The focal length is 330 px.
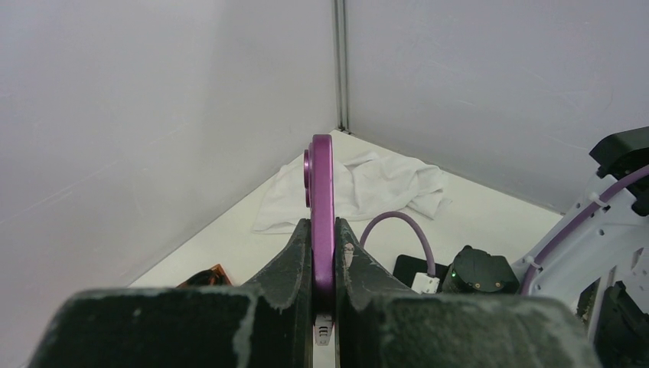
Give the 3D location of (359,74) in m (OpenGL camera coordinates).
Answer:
(0.083, 0.312, -0.936)

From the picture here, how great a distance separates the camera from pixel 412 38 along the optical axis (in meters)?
0.78

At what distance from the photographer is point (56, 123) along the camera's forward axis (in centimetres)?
47.8

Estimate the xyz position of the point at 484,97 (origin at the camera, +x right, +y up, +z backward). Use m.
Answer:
(0.352, 0.199, -0.751)

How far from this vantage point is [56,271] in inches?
21.71

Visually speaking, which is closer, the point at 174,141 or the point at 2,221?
the point at 2,221

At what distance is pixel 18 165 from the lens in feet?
1.52

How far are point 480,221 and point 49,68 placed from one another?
80.2 cm

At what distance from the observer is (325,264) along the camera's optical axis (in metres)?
0.10

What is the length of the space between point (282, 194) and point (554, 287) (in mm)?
596

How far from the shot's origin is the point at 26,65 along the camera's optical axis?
1.418 ft

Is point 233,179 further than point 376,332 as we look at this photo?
Yes

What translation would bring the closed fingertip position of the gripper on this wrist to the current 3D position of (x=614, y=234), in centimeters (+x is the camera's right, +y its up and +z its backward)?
(26.0, -2.7, -14.7)

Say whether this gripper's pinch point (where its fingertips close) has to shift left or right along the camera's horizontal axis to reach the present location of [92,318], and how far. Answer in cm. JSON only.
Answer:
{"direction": "left", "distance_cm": 2.2}

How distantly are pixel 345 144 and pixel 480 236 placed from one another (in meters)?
0.45

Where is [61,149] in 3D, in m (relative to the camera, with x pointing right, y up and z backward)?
(-0.406, 0.054, -0.495)

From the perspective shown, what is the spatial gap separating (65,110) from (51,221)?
0.18 meters

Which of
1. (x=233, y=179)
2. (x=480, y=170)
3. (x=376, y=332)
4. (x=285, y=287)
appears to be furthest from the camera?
(x=480, y=170)

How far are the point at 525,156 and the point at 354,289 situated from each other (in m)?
0.83

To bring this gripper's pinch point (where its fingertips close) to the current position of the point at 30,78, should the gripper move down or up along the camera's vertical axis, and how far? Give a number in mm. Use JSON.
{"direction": "up", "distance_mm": 161}

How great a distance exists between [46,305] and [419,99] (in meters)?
0.89

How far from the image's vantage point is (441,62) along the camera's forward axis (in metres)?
0.77

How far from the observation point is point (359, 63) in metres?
0.91

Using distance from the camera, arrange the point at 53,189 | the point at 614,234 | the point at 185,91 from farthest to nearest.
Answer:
the point at 185,91, the point at 53,189, the point at 614,234

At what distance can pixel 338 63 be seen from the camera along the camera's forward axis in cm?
93.4

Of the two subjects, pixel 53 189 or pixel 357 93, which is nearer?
pixel 53 189

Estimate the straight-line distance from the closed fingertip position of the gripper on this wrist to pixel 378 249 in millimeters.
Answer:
556
